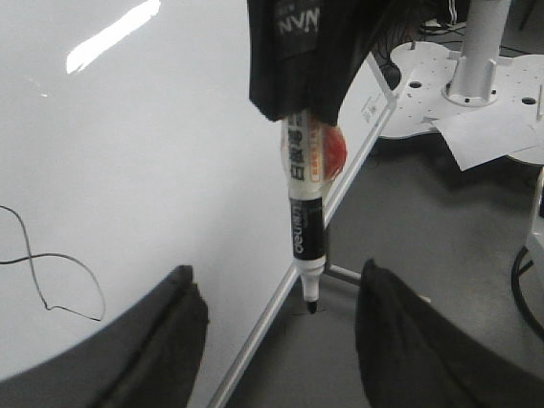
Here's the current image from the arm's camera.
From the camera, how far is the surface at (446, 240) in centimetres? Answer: About 145.0 cm.
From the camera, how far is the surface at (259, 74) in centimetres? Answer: About 17.3 cm.
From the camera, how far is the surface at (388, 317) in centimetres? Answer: About 10.0 cm.
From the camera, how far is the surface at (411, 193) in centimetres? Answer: About 160.4 cm.
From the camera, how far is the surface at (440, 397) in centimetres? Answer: About 7.7 cm.
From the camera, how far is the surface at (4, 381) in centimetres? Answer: About 7.2 cm.
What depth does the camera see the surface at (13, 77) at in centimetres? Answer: About 38.0 cm.
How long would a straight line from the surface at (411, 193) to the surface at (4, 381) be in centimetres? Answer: 161.8 cm or so.
